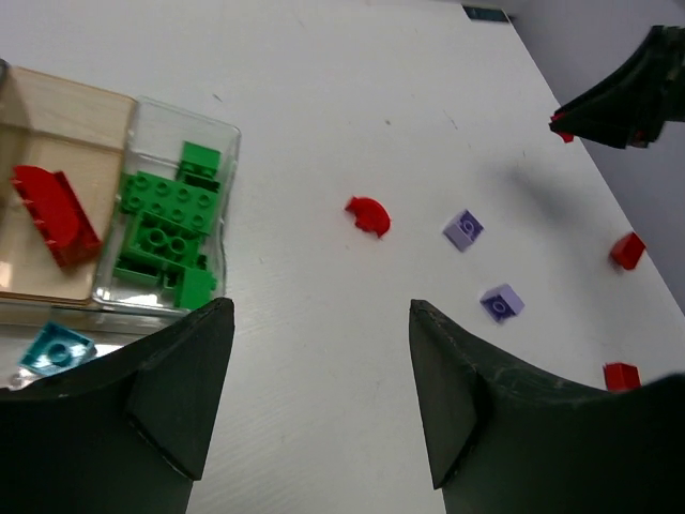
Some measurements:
To carry something from the long green studded plastic brick at (188, 206) over to the red lego at (50, 202), which direction in the camera image does the arm travel, right or left? Answer: Left.
In normalised coordinates running from -1 at the left edge to +1 at the right edge, is the long green studded plastic brick at (188, 206)'s horizontal coordinate positive or negative? Answer: Negative.
From the camera's view, which way should the gripper move to get away from the red lego at (50, 202): left or right? Answer: Right.
